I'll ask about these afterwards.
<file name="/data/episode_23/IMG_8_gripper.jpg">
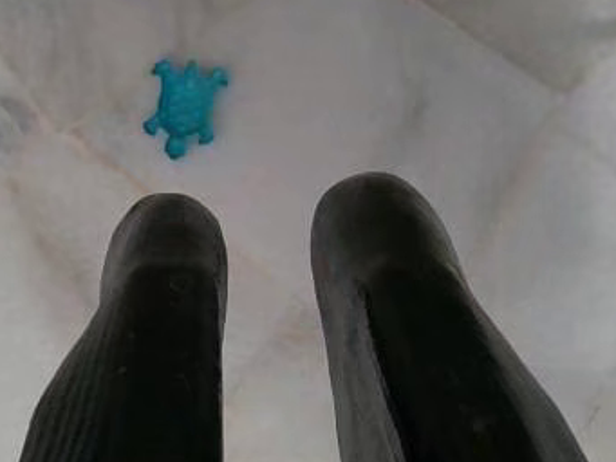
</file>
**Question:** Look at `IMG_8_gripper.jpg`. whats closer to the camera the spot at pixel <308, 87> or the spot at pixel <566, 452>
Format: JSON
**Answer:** {"estimate": "spot at pixel <566, 452>"}

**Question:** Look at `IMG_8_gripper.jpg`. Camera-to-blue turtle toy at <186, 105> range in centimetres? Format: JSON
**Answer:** {"estimate_cm": 67.2}

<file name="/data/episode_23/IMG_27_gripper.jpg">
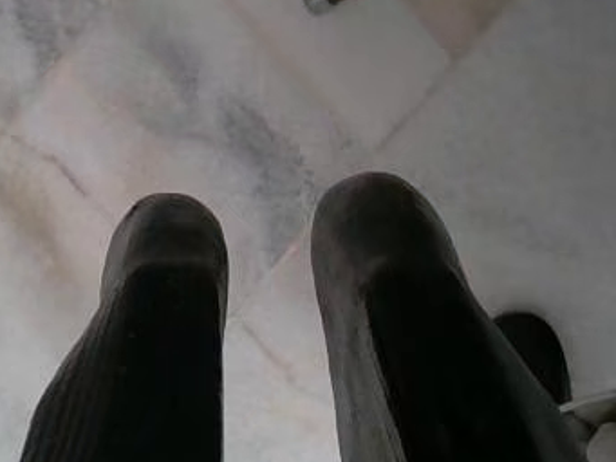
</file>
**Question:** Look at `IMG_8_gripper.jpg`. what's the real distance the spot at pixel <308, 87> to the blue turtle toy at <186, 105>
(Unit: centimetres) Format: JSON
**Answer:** {"estimate_cm": 11.2}

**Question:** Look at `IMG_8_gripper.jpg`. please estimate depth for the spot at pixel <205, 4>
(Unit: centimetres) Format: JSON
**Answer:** {"estimate_cm": 67.5}

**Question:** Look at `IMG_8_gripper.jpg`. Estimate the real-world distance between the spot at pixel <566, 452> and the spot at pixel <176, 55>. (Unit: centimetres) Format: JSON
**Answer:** {"estimate_cm": 64.5}

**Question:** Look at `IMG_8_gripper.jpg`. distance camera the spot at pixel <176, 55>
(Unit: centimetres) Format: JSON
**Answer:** {"estimate_cm": 67.2}

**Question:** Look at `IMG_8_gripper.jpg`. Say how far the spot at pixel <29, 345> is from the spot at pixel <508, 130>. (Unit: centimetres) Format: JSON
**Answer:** {"estimate_cm": 48.0}

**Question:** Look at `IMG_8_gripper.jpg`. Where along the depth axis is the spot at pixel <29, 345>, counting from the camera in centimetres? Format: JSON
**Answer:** {"estimate_cm": 66.0}

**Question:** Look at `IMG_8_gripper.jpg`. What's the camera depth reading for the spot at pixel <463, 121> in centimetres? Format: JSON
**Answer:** {"estimate_cm": 70.0}

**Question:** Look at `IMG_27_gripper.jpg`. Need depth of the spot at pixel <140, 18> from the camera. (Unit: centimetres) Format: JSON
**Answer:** {"estimate_cm": 67.9}

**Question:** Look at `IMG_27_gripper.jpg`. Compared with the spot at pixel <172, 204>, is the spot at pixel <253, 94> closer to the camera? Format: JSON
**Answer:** {"estimate": false}

